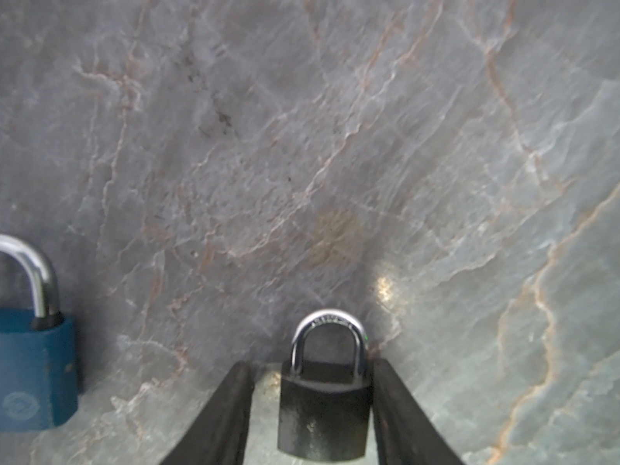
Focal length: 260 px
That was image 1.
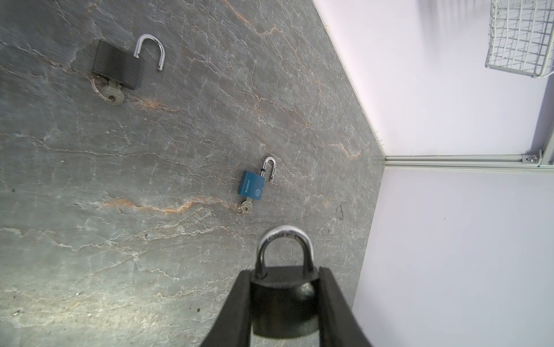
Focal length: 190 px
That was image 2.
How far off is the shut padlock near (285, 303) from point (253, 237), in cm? It comes to 24.7 cm.
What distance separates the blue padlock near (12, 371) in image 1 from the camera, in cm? I'd estimate 8.3 cm.
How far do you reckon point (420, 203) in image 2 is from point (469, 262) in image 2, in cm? It comes to 19.0 cm.
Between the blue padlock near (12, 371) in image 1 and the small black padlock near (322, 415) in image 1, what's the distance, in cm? That's roughly 10.1 cm.
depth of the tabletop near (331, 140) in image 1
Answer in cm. The depth is 8.5 cm.
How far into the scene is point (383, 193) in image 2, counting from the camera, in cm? 74.1 cm.
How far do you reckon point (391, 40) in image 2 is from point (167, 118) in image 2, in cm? Around 48.8 cm, point to point.
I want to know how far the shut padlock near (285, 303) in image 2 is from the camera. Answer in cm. It's about 7.8 cm away.
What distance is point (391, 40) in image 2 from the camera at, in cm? 43.8 cm or so.
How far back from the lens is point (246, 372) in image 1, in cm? I'd say 8.9 cm.
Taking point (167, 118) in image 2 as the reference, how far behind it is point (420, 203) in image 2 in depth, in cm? It's 44.0 cm deeper.
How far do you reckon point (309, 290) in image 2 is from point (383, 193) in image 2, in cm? roughly 76.2 cm
